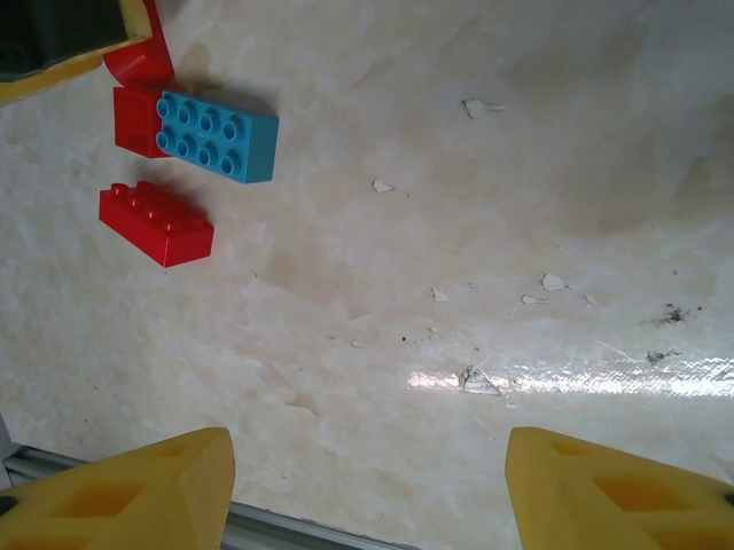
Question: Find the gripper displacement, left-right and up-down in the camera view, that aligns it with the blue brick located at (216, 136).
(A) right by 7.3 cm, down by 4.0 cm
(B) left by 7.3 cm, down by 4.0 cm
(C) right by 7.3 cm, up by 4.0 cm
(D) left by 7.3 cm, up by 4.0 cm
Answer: D

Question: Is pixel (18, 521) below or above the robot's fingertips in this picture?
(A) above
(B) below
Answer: B

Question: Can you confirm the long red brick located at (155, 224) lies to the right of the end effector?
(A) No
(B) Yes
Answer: A

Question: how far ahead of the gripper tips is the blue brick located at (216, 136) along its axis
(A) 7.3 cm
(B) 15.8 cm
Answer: B

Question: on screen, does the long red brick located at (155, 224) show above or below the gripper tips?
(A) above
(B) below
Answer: A

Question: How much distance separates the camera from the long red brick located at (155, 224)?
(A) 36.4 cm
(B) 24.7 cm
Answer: B

